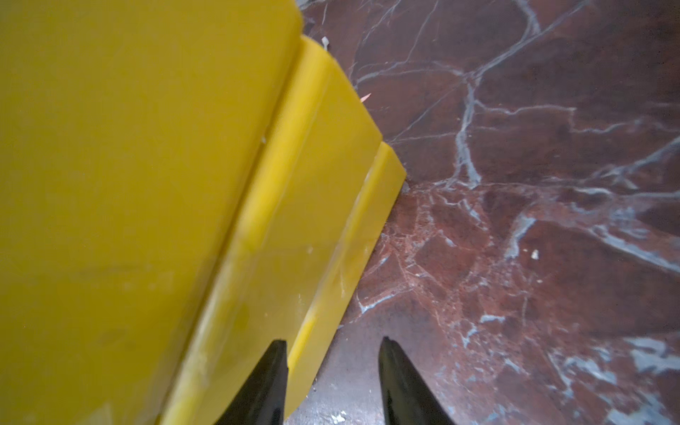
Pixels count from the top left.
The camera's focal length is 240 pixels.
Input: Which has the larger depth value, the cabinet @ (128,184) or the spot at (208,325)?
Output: The more distant is the spot at (208,325).
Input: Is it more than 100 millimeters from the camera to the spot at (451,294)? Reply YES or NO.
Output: YES
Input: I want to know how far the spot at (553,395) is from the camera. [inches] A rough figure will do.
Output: Estimated at 6 inches.
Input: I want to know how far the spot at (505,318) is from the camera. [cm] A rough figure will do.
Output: Its depth is about 16 centimeters.
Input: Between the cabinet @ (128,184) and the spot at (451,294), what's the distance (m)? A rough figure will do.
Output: Close to 0.19 meters.
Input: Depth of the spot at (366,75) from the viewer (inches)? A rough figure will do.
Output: 9 inches.
